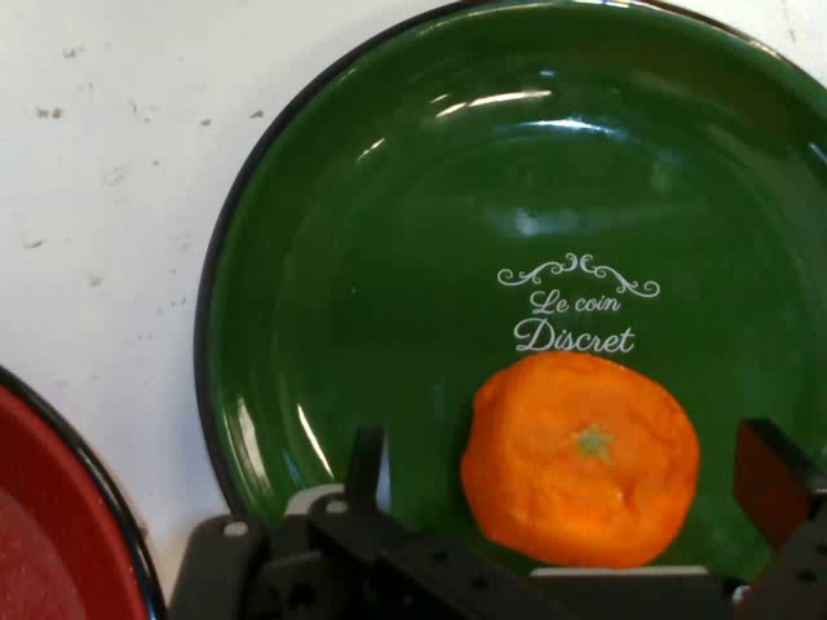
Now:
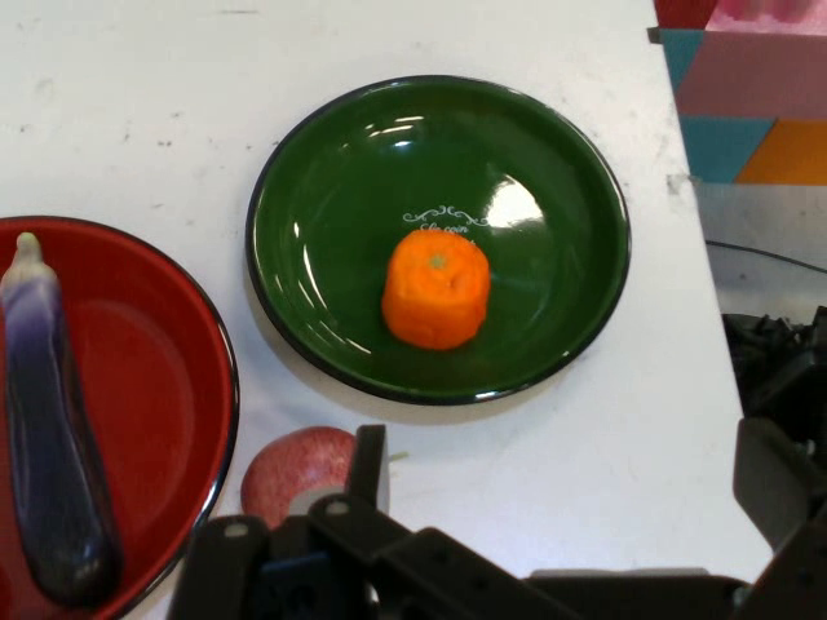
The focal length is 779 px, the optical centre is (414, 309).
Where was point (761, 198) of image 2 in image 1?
out of view
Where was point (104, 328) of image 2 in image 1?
out of view
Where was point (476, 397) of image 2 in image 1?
out of view
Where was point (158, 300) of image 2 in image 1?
[23, 473]
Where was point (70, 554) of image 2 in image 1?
out of view
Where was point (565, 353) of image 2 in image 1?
out of view
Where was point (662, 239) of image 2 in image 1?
out of view
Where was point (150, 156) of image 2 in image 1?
[23, 140]
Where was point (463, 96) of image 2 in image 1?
[620, 33]
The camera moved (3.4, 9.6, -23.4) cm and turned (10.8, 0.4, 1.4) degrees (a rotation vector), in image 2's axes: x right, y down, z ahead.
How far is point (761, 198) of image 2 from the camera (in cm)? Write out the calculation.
Match in image 1: out of view, so can't triangulate
Estimated depth ≈ 127.1 cm
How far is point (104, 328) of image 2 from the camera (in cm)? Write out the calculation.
Match in image 1: out of view, so can't triangulate
Estimated depth ≈ 45.4 cm
